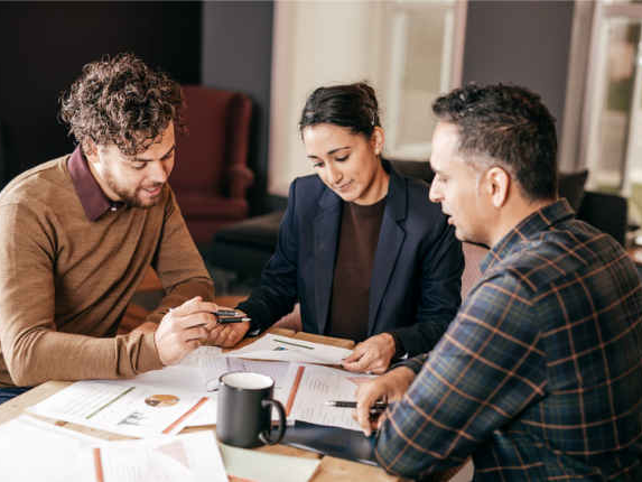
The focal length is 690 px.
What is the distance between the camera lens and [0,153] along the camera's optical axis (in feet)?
14.1

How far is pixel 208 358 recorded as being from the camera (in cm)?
156

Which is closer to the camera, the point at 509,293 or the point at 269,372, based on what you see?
the point at 509,293

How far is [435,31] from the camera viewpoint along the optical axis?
4765mm

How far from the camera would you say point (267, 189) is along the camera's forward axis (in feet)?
17.8

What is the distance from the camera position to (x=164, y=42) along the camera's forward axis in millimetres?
5850

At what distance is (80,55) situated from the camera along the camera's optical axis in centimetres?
530

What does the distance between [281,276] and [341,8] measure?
11.5ft

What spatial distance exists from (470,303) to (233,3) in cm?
470

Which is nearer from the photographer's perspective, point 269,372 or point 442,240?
point 269,372

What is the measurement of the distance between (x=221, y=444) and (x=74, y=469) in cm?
24

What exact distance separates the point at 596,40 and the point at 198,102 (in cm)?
281

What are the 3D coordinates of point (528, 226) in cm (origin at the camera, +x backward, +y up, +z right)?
(-123, 3, 37)

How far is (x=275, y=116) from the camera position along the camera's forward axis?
5237mm

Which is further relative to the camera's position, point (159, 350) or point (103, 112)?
point (103, 112)

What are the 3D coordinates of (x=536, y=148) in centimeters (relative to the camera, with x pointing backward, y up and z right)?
(-121, 16, 38)

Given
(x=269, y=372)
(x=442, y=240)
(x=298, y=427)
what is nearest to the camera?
(x=298, y=427)

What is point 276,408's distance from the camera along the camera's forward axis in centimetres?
122

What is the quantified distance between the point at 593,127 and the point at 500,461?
12.2ft

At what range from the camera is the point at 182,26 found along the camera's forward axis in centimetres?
596

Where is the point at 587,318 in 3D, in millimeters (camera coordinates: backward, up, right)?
(-1095, -124, 424)

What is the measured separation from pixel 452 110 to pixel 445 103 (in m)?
0.03

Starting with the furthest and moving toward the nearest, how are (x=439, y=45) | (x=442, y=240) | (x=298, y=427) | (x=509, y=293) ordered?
(x=439, y=45) > (x=442, y=240) > (x=298, y=427) > (x=509, y=293)
